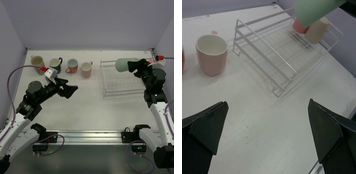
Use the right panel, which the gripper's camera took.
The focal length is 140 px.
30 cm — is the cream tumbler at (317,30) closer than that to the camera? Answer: Nope
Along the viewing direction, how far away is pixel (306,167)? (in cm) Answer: 40.1 cm
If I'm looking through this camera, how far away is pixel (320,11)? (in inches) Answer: 14.7 in
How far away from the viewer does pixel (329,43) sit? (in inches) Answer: 30.7 in
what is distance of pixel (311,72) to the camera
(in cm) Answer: 62.7 cm
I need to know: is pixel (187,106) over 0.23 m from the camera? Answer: Yep
